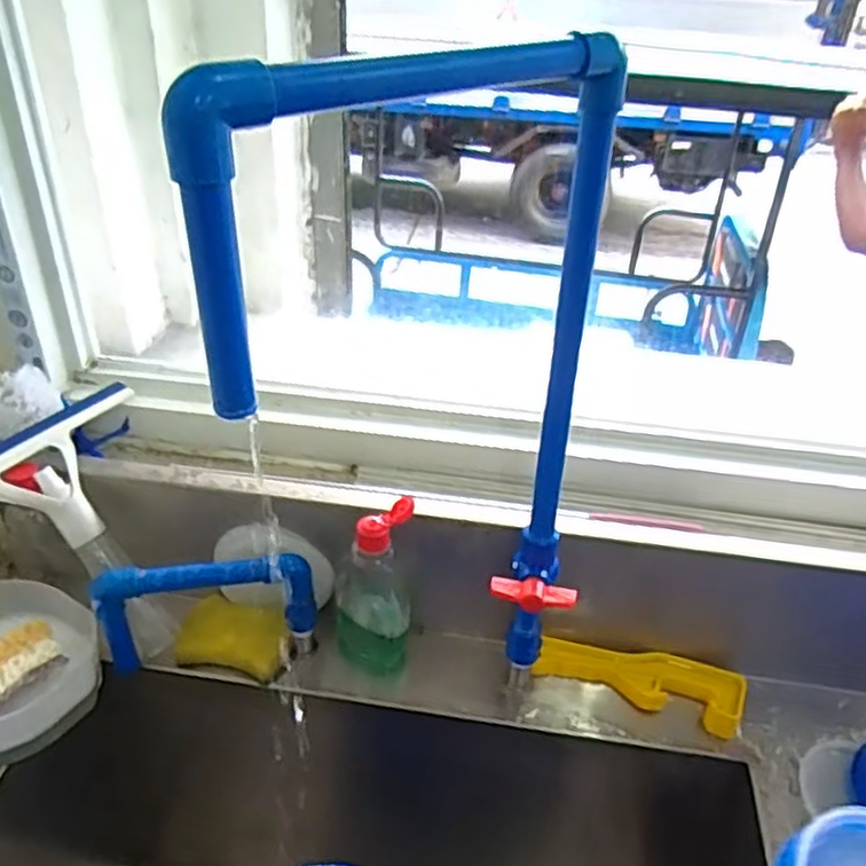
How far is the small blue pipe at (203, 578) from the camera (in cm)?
68.0
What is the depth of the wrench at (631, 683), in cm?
70.2
